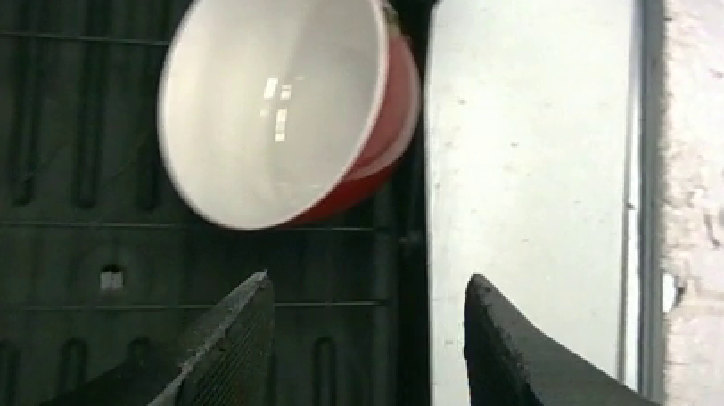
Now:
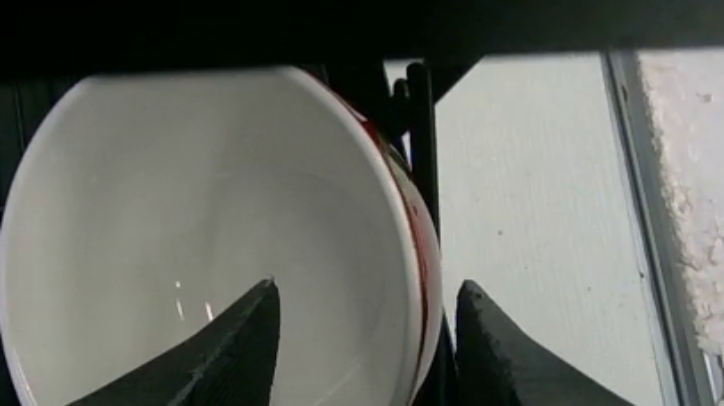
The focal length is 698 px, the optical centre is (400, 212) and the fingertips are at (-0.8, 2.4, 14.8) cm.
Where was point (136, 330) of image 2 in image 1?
[243, 137]
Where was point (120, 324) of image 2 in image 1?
[233, 134]
